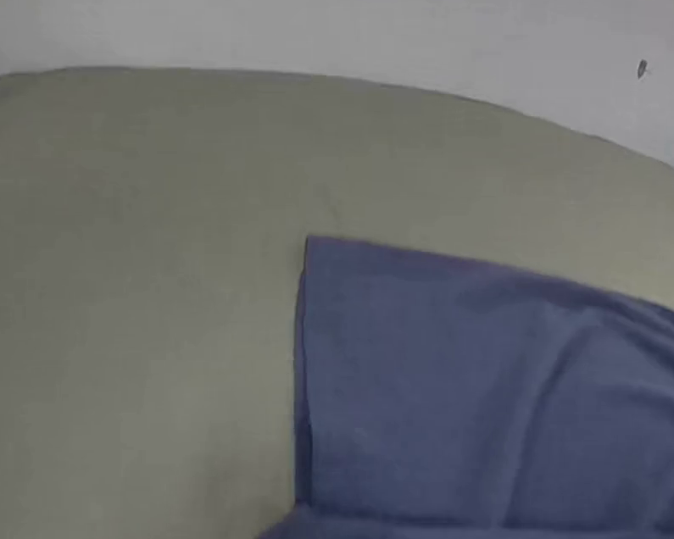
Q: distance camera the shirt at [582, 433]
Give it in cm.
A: 21.9 cm
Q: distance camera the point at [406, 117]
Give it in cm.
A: 71.5 cm
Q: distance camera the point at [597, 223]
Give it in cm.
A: 53.1 cm
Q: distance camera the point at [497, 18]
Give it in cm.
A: 88.0 cm
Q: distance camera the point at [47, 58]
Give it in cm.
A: 90.5 cm
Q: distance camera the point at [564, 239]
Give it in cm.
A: 47.2 cm
